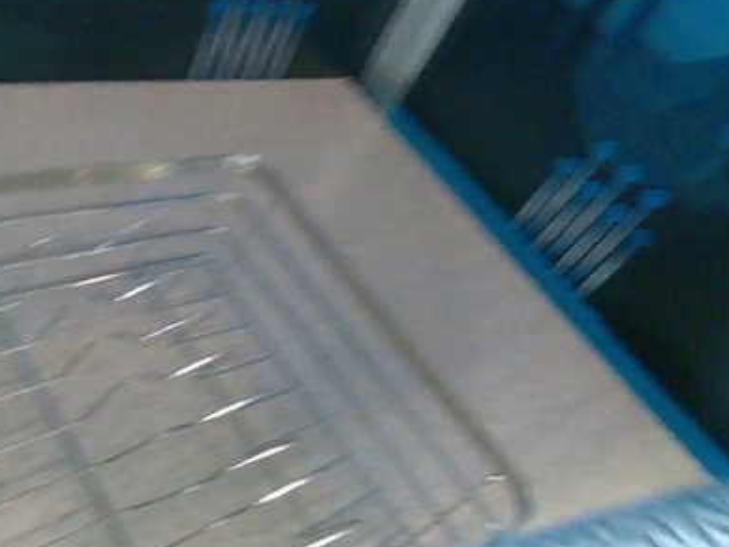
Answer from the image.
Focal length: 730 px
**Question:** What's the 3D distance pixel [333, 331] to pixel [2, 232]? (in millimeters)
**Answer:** Roughly 265mm.

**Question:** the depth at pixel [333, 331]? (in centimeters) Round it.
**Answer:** Roughly 60cm.

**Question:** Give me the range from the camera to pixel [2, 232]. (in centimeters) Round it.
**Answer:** Roughly 51cm.

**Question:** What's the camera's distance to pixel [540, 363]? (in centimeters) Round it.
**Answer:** Roughly 72cm.

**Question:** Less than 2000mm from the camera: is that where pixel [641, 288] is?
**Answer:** Yes.

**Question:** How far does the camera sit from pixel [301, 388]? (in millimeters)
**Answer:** Roughly 543mm.

